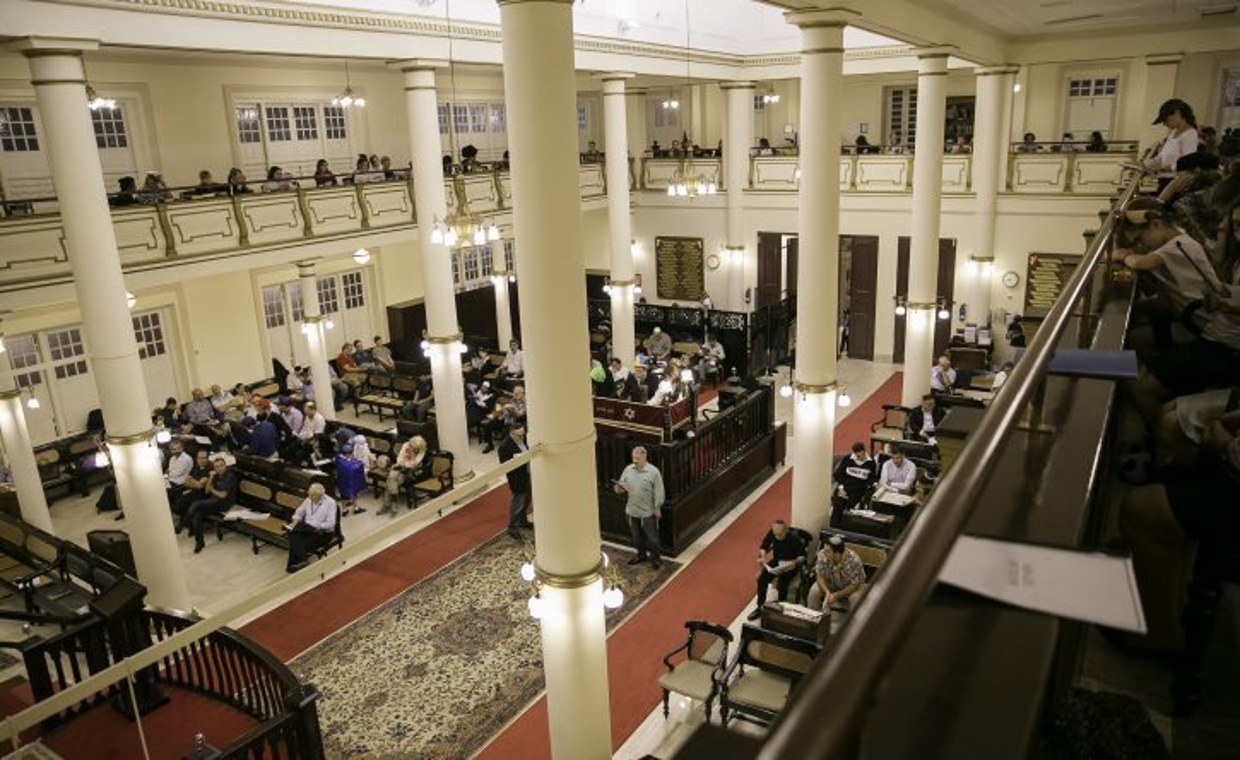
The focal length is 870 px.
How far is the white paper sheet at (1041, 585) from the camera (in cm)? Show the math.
Edges: (941, 567), (1144, 612)
Actual size ≈ 27.6 cm
Size in the image = √((1144 - 941)² + (612 - 567)²) = 208 px
Distance from the camera = focal length × actual size / size in the image = 870 × 27.6 / 208 = 115.4 cm
